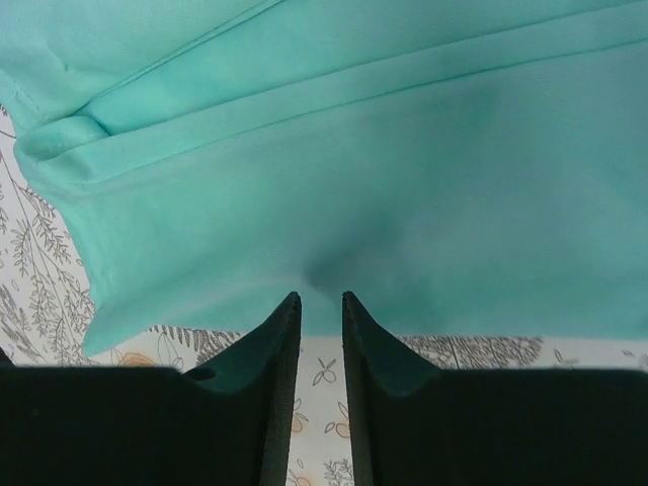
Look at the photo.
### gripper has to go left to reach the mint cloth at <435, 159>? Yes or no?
no

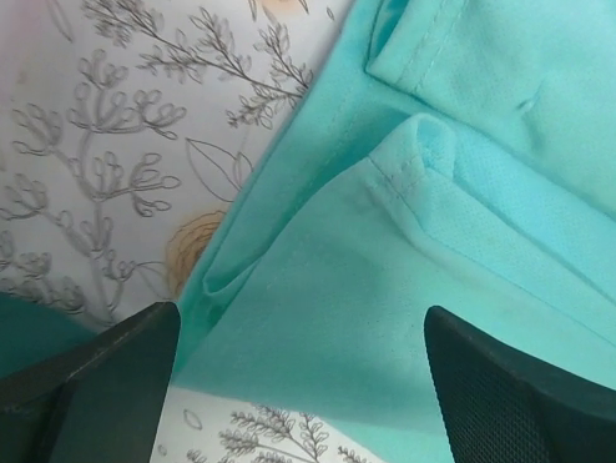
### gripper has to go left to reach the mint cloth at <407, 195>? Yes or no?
no

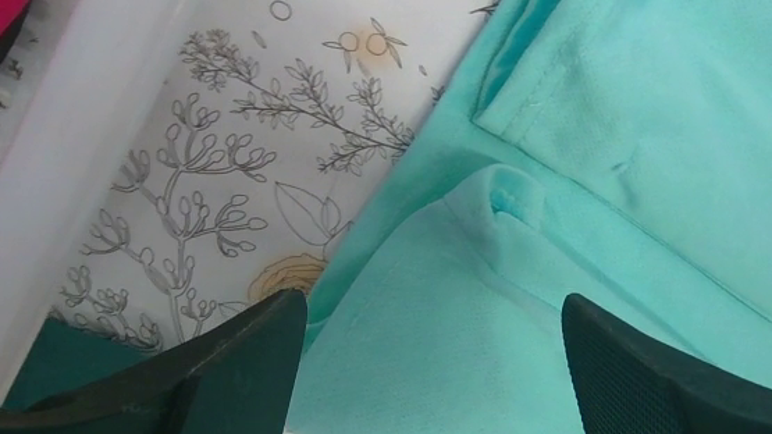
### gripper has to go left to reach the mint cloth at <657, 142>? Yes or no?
no

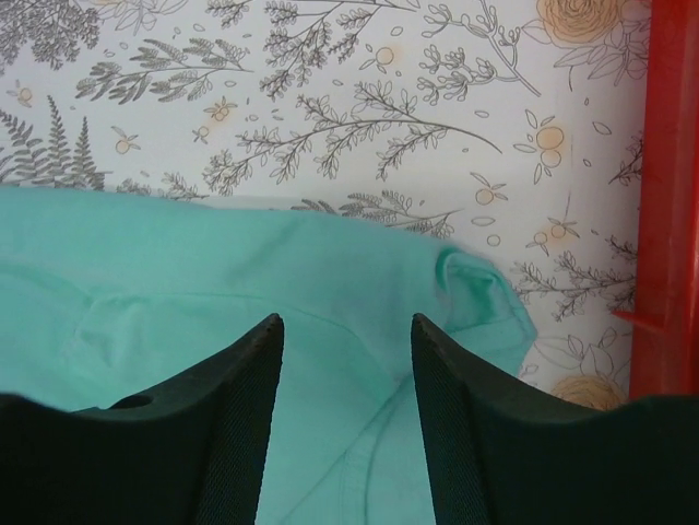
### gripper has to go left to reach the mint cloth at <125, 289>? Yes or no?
yes

